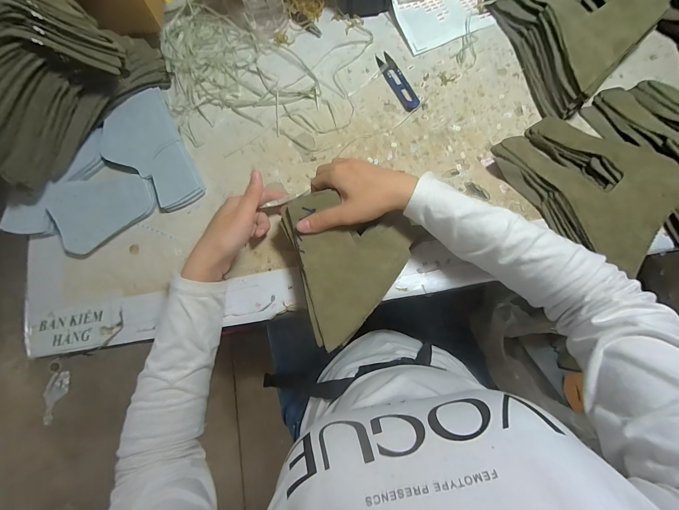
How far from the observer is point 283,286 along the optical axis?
1.179 ft

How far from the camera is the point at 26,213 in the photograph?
37.9cm

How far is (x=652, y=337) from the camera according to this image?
0.725 ft

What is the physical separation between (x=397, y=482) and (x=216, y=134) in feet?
1.437

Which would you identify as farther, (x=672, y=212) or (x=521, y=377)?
(x=521, y=377)

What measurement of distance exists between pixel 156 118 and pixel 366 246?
1.164 feet

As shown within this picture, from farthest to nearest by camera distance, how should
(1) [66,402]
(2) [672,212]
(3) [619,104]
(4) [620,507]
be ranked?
(1) [66,402], (3) [619,104], (2) [672,212], (4) [620,507]

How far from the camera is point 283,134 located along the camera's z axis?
402 mm

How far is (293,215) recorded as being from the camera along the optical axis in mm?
314

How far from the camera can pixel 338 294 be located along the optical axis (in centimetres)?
29.9

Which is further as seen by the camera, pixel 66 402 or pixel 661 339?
pixel 66 402

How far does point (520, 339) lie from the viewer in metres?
0.635

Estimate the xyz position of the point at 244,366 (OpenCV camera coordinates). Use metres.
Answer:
(-0.390, 0.456, 1.189)

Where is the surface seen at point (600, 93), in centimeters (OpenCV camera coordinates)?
(34.1, -21.0, 38.0)

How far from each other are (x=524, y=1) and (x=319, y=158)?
1.129 ft

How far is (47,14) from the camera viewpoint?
29.1 cm

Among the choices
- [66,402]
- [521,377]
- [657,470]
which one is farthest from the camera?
[66,402]

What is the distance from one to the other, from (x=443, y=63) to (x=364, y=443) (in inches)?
18.71

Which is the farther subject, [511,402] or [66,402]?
[66,402]

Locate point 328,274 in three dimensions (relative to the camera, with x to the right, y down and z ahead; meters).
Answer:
(-0.011, 0.020, 0.303)

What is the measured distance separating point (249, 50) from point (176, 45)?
4.20 inches

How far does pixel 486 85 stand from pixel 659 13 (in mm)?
194

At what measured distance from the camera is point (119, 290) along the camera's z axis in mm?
374
